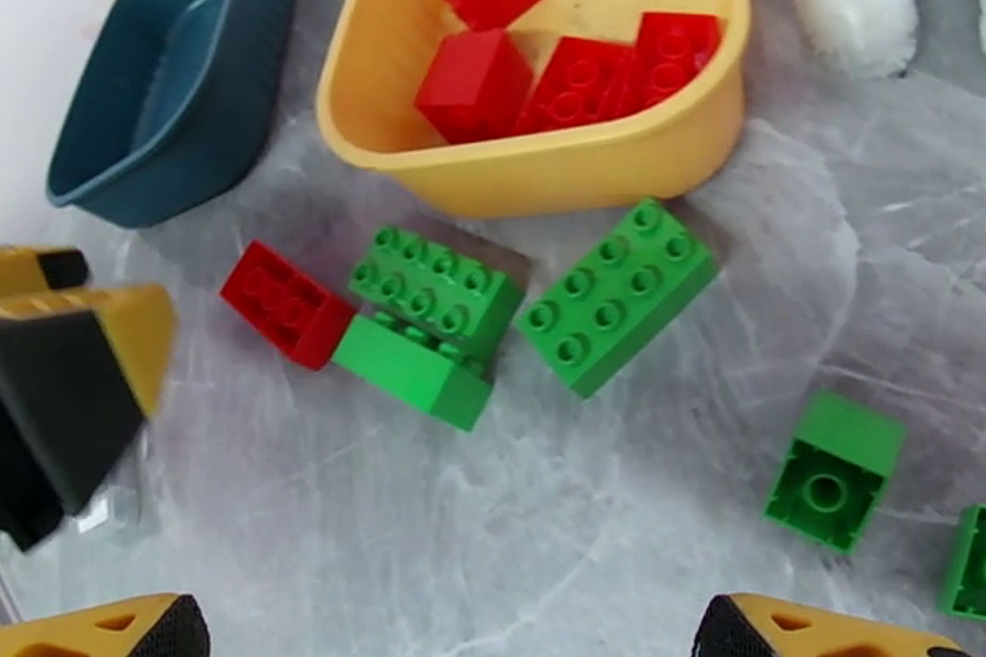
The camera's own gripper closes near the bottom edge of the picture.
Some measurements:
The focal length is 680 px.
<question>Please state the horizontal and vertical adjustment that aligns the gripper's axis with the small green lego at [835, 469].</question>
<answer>right: 10.5 centimeters; down: 2.9 centimeters</answer>
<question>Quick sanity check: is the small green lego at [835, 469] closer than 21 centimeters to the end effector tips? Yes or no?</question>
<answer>yes</answer>
